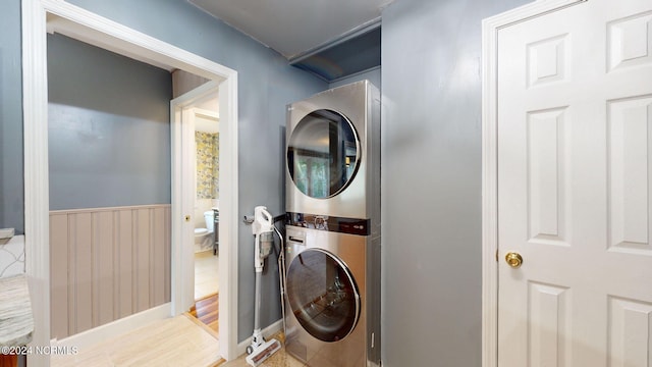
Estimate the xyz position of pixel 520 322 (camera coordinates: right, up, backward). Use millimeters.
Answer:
(933, -668, -1123)

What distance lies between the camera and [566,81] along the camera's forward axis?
3.36 feet

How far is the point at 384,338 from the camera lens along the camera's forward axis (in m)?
1.49

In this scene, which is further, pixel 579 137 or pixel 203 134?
pixel 203 134

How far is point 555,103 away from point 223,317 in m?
2.34

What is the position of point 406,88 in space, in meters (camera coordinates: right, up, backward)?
(0.49, 0.58, -1.42)

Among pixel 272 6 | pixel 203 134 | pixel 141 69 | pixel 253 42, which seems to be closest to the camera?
pixel 272 6

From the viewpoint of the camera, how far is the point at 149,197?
2258mm

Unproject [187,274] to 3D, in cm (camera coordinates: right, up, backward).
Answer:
(-141, -93, -238)

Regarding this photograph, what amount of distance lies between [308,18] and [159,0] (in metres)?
0.88

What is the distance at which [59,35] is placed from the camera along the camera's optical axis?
181 centimetres

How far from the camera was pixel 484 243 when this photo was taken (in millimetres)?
1187

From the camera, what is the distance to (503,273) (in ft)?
3.80

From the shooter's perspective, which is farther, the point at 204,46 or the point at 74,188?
the point at 74,188

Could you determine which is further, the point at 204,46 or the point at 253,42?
the point at 253,42

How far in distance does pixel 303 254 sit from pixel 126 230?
170 centimetres

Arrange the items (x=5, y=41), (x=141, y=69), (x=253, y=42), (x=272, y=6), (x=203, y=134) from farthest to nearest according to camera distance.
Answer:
(x=203, y=134) > (x=141, y=69) > (x=253, y=42) > (x=272, y=6) > (x=5, y=41)

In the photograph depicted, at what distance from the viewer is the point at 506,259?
1145 millimetres

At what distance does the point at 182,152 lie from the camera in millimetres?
2383

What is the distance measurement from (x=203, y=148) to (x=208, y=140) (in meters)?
0.22

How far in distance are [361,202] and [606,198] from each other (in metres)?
1.04

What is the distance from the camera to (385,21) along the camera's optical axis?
1.51m

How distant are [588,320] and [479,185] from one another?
2.25ft
